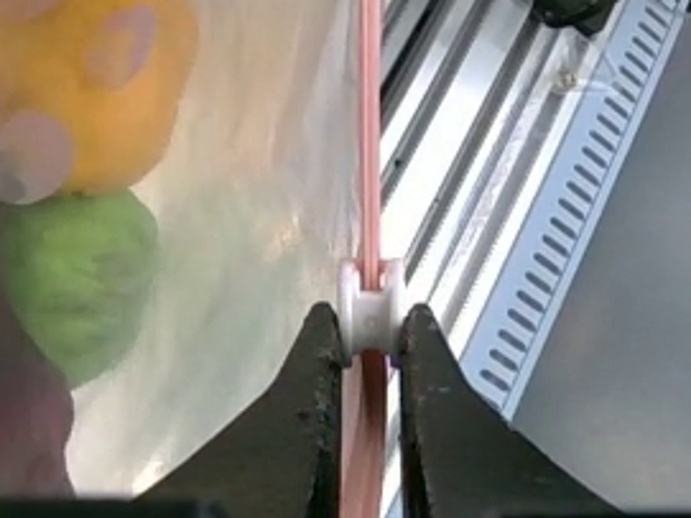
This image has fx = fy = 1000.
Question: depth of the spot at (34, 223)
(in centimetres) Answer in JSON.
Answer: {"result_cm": 30.7}

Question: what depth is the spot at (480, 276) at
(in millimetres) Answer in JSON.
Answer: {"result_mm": 495}

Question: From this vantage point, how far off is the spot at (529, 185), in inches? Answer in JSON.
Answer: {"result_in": 20.2}

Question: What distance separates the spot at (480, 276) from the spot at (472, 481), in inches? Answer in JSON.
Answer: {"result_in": 16.3}

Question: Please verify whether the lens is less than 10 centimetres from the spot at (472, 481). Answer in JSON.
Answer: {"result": true}

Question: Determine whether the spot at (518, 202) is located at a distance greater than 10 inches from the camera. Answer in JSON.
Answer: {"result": true}

